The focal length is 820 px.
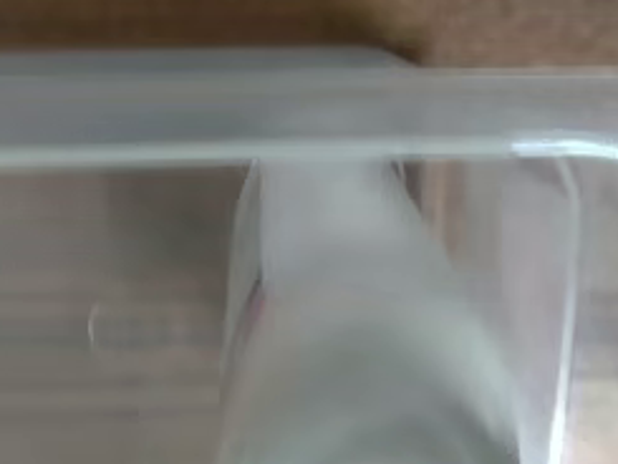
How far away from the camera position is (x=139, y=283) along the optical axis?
176mm

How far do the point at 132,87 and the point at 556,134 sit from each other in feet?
0.366

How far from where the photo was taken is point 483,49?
0.166m

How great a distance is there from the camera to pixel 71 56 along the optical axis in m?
0.159

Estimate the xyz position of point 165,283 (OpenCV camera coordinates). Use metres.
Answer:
(-0.031, 0.011, 0.177)

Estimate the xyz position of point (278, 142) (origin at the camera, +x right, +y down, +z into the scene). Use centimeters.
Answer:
(-0.3, -0.7, 6.7)

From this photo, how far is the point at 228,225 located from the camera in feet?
0.569

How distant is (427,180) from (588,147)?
10.5 centimetres

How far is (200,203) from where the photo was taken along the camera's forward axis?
17.1cm

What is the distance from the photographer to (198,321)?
0.181 meters

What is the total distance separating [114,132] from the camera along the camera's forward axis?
65mm

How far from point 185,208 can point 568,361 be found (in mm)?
96

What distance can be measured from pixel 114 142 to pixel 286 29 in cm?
10.2

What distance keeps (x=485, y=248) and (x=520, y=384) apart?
3.7cm

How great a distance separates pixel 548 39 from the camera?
0.166m

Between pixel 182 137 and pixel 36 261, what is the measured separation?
0.118 m

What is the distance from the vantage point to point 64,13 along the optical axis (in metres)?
0.156

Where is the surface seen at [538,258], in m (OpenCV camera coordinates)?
(0.051, 0.006, 0.182)
